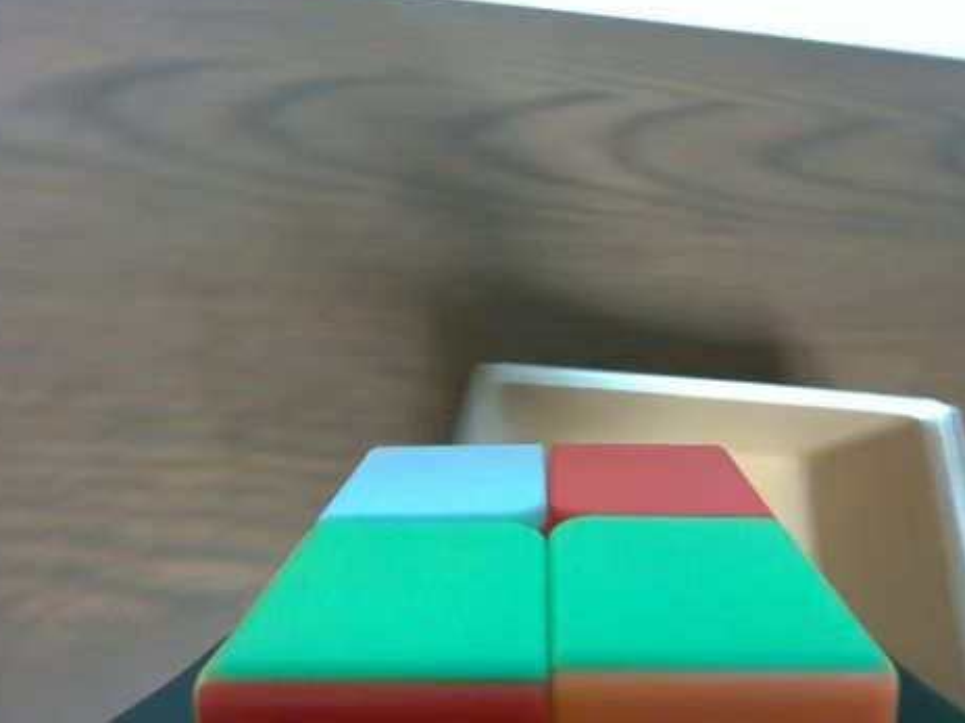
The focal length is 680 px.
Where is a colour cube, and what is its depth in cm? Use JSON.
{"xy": [663, 615], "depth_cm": 5.9}
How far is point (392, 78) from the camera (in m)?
0.388
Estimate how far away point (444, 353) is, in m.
0.337
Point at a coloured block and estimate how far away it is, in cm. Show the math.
Position in the image: (611, 480)
Endpoints: (551, 485), (743, 476)
Apparent size = √((743 - 551)² + (485 - 476)²) = 192 px
Physical size ≈ 2.5 cm
Distance = focal length · physical size / apparent size = 680 · 2.5 / 192 = 8.9 cm
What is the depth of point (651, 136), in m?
0.410
